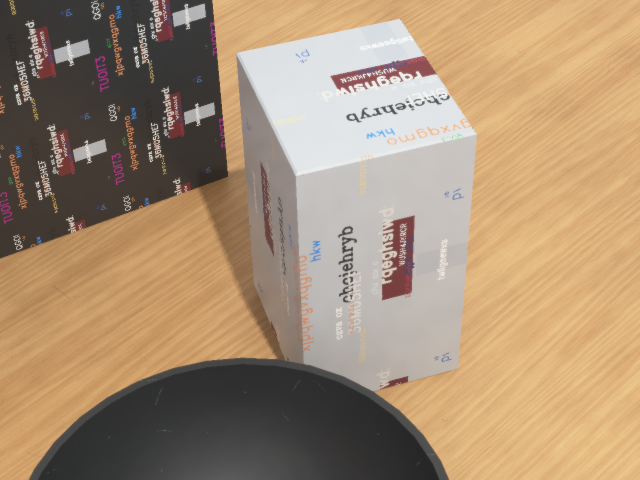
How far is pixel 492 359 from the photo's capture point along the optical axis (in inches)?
21.11

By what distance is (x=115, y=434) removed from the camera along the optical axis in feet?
1.504

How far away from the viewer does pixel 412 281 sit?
488mm

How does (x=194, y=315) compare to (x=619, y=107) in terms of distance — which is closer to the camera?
(x=194, y=315)

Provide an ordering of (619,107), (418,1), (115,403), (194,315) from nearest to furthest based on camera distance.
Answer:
(115,403)
(194,315)
(619,107)
(418,1)

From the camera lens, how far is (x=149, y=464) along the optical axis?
1.538ft

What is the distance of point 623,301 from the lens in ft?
1.831

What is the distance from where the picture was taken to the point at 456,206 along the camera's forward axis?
1.537ft

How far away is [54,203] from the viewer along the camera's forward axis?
1.900 feet

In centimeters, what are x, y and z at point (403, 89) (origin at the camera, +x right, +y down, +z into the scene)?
(2.9, -5.3, 46.6)

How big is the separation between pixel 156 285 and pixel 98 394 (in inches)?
2.48

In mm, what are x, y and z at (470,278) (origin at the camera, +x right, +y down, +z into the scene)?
(65, 17, 570)

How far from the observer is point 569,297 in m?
0.560

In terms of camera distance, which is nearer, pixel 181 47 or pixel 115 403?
pixel 115 403

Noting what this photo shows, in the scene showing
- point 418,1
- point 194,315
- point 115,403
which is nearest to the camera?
point 115,403

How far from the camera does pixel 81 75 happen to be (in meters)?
0.544

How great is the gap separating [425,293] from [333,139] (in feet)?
0.264

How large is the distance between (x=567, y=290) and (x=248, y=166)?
0.151 meters

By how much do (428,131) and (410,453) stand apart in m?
0.109

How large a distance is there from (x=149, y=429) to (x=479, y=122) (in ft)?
0.852

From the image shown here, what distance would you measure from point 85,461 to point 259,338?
0.380ft

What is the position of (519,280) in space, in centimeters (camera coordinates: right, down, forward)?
(8.6, 1.7, 56.8)

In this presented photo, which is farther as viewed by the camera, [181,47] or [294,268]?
[181,47]
